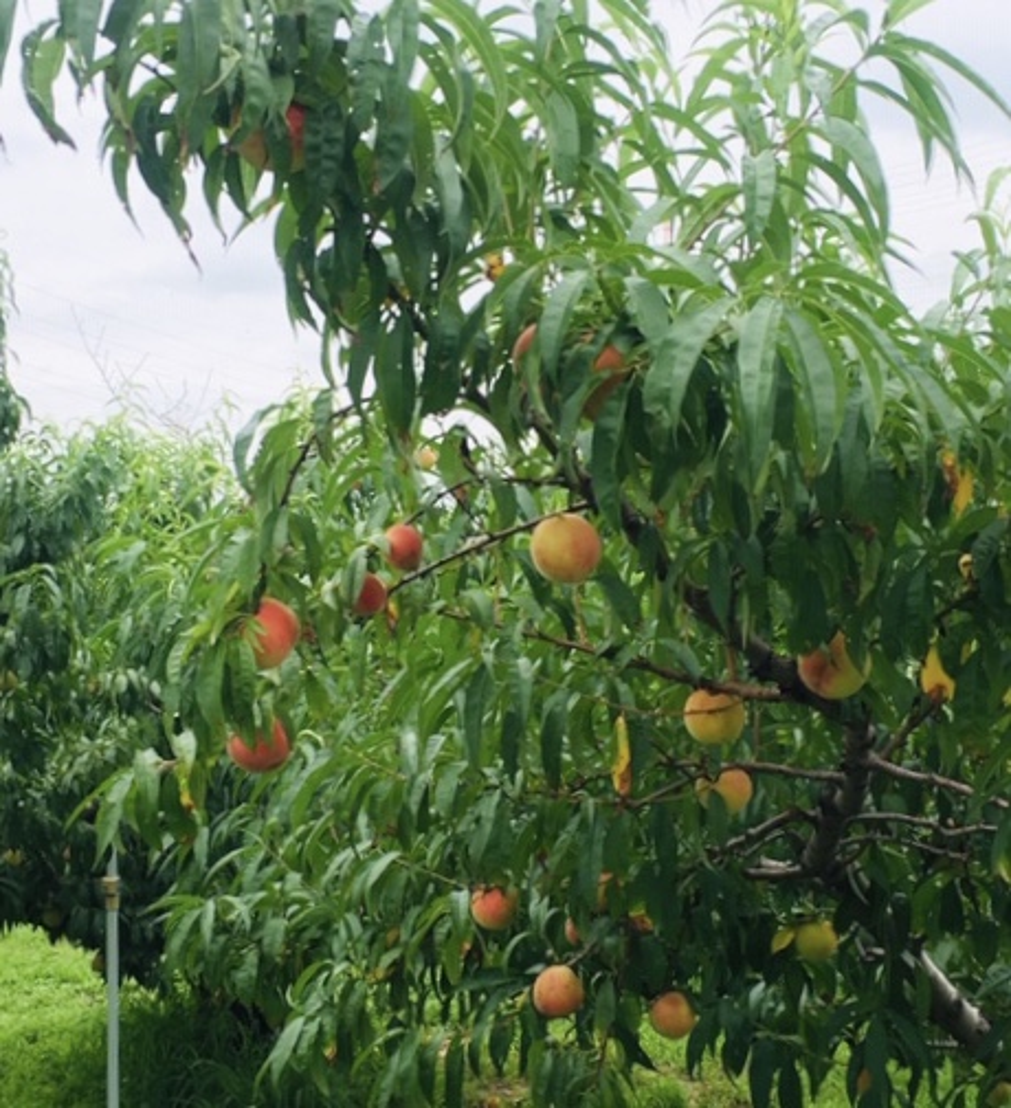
Tell me how far into the scene the ripe peach at x=831, y=671 sits, measured from the camera.
A: 76.3ft
B: 16.2ft
C: 35.1ft
D: 7.4ft
=> D
Depth to the green leaf at x=759, y=381, please.
A: 5.9ft
B: 3.4ft
=> A
Which of pixel x=675, y=469 and the yellowing leaf at x=620, y=759 is the camera farther from?
A: pixel x=675, y=469
B: the yellowing leaf at x=620, y=759
=> B
Farther one, pixel x=616, y=656 or pixel x=262, y=34?
A: pixel x=262, y=34
B: pixel x=616, y=656
=> B
Based on this photo, what's the distance between the yellowing leaf at x=620, y=759 and the green leaf at x=759, y=381?
A: 1.4ft
B: 2.5ft
C: 4.3ft
D: 0.8ft
=> B
